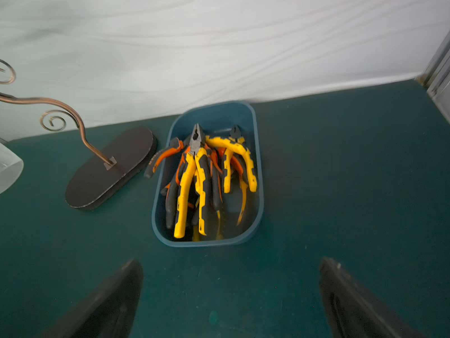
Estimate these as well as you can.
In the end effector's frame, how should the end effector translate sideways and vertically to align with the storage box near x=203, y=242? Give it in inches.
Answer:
1.2 inches left, 4.2 inches down
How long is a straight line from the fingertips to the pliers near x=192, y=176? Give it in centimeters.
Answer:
20.9 centimeters
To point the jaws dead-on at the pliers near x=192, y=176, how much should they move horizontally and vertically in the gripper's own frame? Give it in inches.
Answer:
2.1 inches left, 2.3 inches down
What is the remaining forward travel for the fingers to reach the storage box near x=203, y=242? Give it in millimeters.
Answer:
116 millimeters
